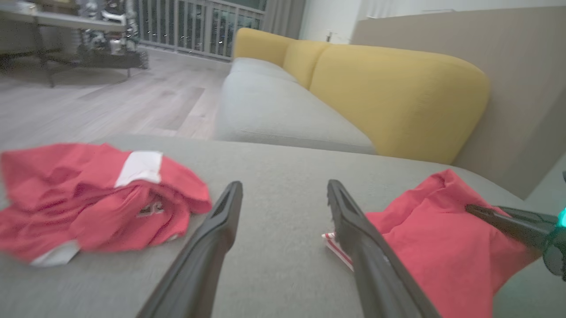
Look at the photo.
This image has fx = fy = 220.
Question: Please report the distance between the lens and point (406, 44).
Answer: Around 119.3 centimeters

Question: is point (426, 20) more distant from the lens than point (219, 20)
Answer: No

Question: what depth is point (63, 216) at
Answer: Around 18.5 centimeters

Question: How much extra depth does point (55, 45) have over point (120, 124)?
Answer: Around 98.9 centimeters

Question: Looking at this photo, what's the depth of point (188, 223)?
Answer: Around 24.4 centimeters

